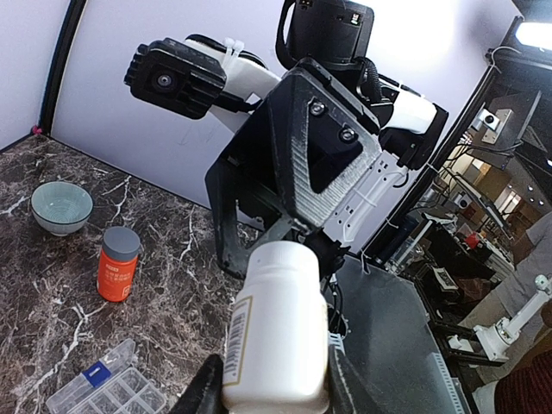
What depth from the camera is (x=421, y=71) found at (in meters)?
0.609

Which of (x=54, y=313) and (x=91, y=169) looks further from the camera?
(x=91, y=169)

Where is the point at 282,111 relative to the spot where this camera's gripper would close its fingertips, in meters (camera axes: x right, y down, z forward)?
(0.004, -0.099, 0.041)

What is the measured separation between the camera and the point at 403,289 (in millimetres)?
870

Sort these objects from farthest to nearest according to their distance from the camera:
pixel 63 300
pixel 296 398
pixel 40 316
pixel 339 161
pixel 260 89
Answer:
pixel 63 300 → pixel 40 316 → pixel 260 89 → pixel 339 161 → pixel 296 398

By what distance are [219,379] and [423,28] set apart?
30.81 inches

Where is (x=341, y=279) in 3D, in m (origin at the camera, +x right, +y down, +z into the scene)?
(0.187, 0.185, 0.737)

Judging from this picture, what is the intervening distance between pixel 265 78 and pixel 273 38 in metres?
0.505

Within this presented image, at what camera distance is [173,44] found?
0.460ft

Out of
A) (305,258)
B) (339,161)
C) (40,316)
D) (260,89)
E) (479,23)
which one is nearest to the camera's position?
(305,258)

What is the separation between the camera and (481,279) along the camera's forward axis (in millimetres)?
2981

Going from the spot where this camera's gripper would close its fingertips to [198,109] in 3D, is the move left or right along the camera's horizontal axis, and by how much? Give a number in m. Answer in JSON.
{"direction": "left", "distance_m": 0.044}

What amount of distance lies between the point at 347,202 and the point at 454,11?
1.894 feet

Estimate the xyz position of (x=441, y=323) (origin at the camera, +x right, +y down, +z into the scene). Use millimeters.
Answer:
(527, 354, 754)

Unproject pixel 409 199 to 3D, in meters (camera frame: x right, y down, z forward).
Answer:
(0.398, -0.024, 0.776)

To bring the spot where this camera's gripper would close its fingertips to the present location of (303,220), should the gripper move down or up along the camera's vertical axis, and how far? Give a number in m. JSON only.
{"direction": "up", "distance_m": 0.049}

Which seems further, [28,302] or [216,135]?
[216,135]

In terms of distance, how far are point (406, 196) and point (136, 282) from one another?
71.7 cm

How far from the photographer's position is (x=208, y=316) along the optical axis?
1.505 feet

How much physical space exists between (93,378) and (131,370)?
103mm

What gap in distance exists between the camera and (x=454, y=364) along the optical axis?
0.653m

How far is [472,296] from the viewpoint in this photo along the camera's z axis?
274.4cm

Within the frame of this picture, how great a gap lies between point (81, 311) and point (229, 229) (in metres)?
0.335

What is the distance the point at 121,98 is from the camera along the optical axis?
2.081 feet

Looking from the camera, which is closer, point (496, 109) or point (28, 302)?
point (28, 302)

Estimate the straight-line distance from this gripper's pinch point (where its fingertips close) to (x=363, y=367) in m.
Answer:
0.529

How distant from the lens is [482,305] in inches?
47.42
